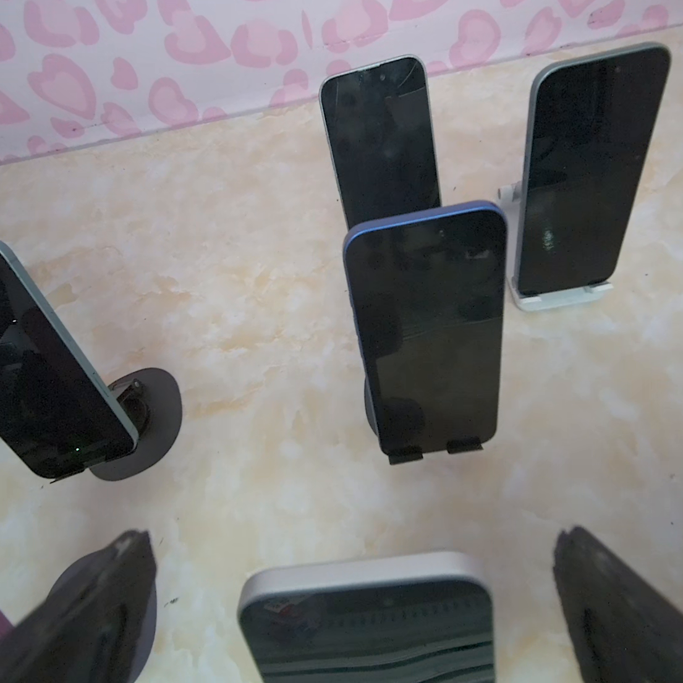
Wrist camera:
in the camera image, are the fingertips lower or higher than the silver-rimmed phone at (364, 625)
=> higher
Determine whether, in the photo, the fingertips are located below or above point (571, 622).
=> above
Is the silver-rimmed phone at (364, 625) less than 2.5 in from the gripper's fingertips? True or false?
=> true
